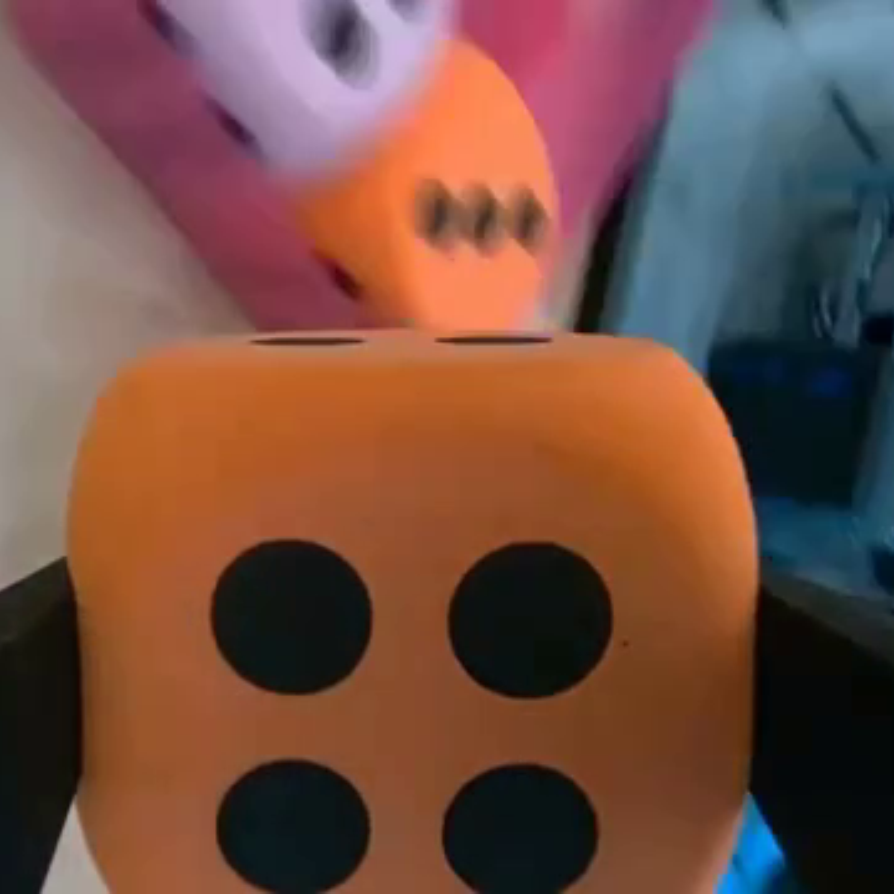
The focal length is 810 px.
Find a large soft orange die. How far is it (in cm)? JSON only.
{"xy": [415, 530], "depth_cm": 8.2}
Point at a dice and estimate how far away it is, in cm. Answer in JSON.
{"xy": [316, 65], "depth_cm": 18.1}
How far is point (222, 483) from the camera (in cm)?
8.2
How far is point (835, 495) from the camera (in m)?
2.278
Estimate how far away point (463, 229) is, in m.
0.224
